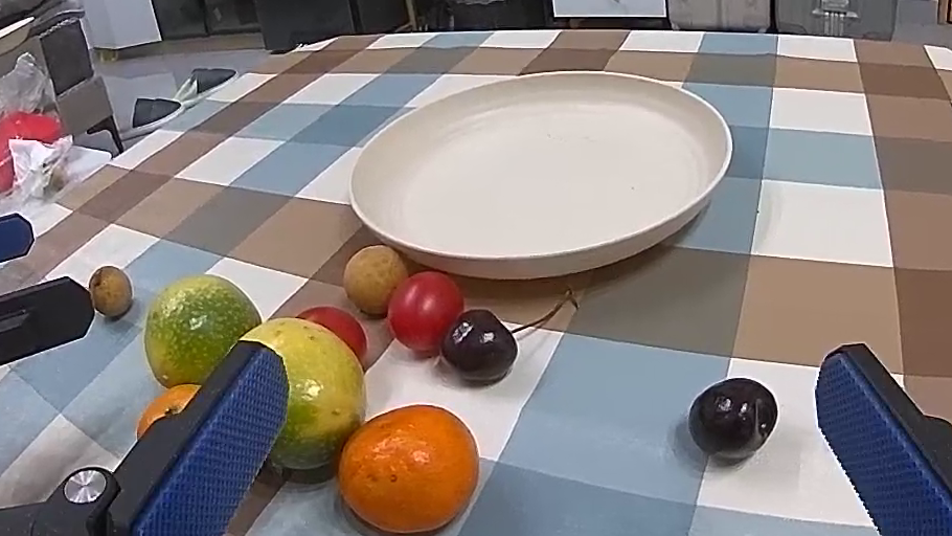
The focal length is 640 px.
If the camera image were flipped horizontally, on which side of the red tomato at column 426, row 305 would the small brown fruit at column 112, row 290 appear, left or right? right
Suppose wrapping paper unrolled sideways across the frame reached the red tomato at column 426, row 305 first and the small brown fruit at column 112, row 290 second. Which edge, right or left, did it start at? right
